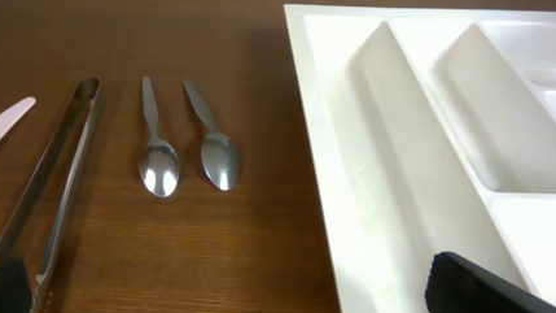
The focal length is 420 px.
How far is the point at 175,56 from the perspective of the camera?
397mm

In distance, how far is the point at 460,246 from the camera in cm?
26.1

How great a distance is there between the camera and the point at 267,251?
0.27m

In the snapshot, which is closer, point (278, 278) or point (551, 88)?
point (278, 278)

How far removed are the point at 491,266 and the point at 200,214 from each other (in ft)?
0.55

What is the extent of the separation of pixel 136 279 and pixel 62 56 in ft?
0.82

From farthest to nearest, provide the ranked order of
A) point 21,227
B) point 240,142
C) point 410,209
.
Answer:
point 240,142, point 410,209, point 21,227

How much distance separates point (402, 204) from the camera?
30.4 cm

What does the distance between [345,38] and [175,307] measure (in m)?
0.27

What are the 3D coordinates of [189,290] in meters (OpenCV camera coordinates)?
(-0.051, 0.076, 0.241)

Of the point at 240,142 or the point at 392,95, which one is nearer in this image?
the point at 240,142

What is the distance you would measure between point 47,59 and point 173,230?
23.3 centimetres

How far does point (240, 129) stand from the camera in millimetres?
337

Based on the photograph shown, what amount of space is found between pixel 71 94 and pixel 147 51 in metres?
0.09

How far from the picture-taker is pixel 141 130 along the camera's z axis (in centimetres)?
32.3

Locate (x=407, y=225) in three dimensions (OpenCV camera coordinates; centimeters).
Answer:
(8.5, 4.5, 29.2)

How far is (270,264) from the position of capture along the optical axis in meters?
0.26

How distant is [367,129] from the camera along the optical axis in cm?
35.4

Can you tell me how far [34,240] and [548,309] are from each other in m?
0.26

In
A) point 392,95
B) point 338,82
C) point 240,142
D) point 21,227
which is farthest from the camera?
point 338,82

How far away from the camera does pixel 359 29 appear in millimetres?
386

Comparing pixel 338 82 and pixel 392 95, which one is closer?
pixel 392 95

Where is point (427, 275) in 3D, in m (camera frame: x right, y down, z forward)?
(0.088, 0.071, 0.268)
